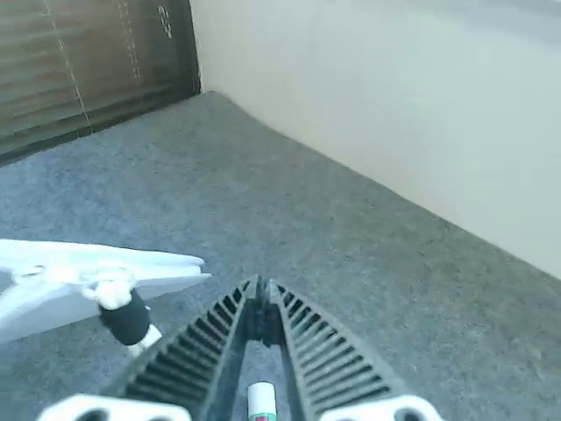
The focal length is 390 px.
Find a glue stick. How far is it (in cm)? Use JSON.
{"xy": [259, 399], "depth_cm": 28.7}
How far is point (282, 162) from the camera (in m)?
0.52
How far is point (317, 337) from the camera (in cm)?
9.9
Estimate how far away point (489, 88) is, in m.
0.35
